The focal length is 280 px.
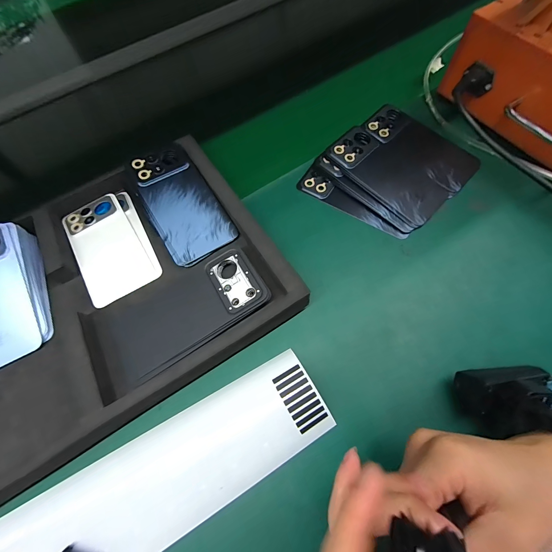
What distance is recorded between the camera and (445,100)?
40.1 centimetres

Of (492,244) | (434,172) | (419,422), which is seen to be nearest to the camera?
(419,422)

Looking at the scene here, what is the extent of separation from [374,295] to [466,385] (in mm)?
117

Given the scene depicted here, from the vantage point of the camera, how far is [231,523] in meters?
0.242

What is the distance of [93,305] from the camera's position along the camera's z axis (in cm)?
30.6

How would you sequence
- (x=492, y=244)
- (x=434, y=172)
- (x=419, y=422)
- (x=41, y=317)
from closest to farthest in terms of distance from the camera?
(x=419, y=422) < (x=41, y=317) < (x=492, y=244) < (x=434, y=172)

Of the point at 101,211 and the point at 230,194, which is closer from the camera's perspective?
the point at 230,194

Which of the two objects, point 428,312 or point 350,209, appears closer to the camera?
point 428,312

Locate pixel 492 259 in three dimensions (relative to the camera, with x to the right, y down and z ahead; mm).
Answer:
(256, -20, 328)

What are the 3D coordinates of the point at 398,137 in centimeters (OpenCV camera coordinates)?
(16.8, -19.0, 38.1)

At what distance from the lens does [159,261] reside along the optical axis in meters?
0.329

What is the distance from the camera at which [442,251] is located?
33.0 cm

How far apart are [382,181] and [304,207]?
10.7 centimetres

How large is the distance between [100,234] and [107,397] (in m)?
0.208

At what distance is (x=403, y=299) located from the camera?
310mm

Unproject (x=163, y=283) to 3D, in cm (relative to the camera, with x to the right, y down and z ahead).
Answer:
(-12.7, 0.8, 31.6)

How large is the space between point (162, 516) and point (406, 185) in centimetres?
44.0

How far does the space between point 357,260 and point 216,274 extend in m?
0.167

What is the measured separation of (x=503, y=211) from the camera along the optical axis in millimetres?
343

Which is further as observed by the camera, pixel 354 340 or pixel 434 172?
pixel 434 172

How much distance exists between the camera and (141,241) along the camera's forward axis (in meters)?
0.343

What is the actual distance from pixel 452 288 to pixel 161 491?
0.360 meters

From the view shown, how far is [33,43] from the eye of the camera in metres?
0.742
